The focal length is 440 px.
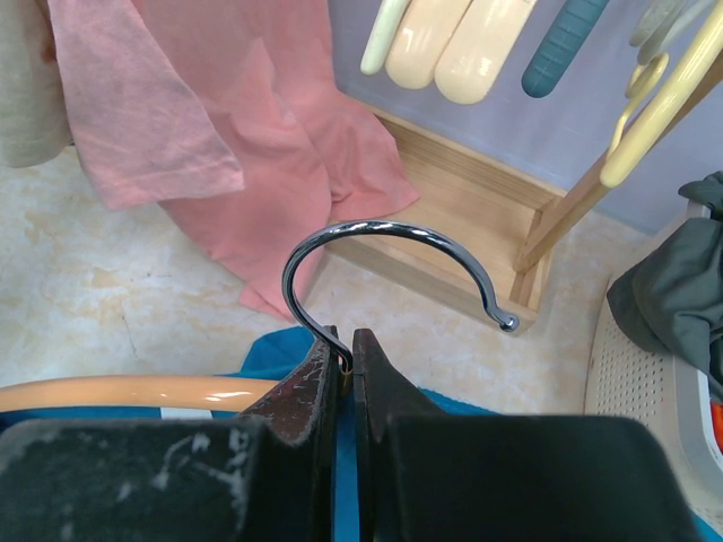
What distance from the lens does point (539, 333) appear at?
0.590 m

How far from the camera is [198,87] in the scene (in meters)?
0.470

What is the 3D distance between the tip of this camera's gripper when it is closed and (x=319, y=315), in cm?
41.0

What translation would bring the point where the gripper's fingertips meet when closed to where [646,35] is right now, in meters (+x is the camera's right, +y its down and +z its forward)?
(0.127, -0.123, 0.039)

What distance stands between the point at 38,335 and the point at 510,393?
55.4cm

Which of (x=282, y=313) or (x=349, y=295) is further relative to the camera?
(x=349, y=295)

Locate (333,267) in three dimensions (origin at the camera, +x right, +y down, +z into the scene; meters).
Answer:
(-0.037, -0.010, 0.592)

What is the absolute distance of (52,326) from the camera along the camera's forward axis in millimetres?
500

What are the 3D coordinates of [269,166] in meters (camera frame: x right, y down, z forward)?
(-0.117, -0.137, 0.561)

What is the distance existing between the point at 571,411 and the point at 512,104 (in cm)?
45.6

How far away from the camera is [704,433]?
34.1cm

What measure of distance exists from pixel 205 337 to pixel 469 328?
13.02 inches

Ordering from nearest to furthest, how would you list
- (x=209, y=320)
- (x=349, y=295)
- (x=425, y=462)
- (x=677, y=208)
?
(x=425, y=462)
(x=209, y=320)
(x=349, y=295)
(x=677, y=208)

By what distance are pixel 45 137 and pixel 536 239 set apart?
53.2 centimetres

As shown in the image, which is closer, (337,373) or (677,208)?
(337,373)

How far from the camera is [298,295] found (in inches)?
21.19

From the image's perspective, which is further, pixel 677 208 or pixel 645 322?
pixel 677 208

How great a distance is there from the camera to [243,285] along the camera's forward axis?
0.559 metres

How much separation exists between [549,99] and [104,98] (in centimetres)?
59.1

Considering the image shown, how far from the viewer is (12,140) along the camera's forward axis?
33.2cm

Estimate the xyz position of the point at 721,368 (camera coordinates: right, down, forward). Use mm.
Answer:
(351, 92, 426)

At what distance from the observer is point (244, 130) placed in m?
0.531

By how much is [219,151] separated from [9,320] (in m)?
0.370

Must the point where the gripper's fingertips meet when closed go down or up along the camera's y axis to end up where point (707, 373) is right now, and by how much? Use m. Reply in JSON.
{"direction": "down", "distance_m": 0.063}

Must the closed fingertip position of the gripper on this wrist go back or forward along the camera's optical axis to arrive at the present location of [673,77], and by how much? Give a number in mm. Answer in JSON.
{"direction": "forward", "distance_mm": 28}

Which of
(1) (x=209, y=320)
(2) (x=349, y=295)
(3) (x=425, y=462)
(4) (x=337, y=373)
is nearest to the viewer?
(3) (x=425, y=462)

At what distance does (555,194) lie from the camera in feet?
2.134
